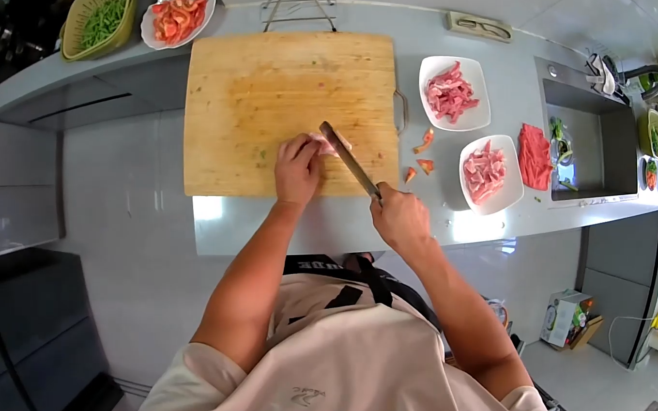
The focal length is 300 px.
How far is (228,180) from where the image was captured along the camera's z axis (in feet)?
1.915

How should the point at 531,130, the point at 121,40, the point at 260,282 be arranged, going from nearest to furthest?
the point at 260,282 < the point at 121,40 < the point at 531,130

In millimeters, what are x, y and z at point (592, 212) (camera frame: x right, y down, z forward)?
(1772, 73, 1416)

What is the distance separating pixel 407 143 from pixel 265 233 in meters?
0.356

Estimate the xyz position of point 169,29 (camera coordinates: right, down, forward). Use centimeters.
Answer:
(-36.9, -39.4, 52.0)

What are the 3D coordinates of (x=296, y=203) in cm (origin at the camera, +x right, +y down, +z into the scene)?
(-5.7, -0.3, 53.0)

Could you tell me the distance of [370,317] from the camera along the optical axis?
15.42 inches

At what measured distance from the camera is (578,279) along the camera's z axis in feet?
4.922

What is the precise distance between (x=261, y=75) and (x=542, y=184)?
2.445 feet

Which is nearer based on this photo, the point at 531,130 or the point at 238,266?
the point at 238,266

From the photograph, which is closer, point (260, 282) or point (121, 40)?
point (260, 282)

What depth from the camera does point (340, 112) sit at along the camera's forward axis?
0.587 m

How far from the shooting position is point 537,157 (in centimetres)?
63.0

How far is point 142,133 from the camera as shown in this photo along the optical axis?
1470mm

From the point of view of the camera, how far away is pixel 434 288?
405 mm

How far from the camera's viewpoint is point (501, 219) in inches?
84.22

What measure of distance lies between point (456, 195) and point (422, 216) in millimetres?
224

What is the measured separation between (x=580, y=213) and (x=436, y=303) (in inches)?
75.57

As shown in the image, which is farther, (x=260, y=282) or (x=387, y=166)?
(x=387, y=166)

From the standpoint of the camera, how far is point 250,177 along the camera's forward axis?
584 mm

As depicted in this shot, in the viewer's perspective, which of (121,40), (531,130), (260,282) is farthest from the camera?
(531,130)

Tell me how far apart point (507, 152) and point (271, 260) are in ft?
1.851

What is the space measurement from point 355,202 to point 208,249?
34.0 cm
